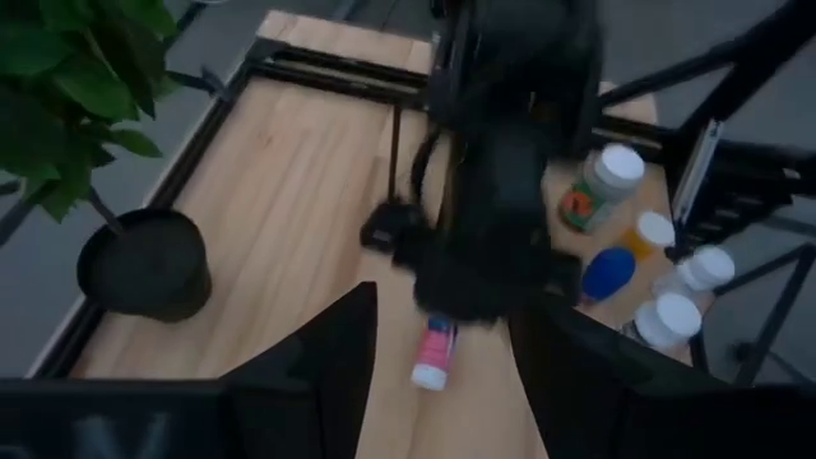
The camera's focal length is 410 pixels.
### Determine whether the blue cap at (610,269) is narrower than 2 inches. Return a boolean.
True

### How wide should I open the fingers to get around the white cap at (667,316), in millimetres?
59 millimetres.

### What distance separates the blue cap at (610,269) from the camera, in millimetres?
419 millimetres.

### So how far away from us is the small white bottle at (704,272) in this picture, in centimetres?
45 centimetres.

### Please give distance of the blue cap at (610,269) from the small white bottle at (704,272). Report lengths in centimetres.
12 centimetres.

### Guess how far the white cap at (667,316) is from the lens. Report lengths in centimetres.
40 centimetres.

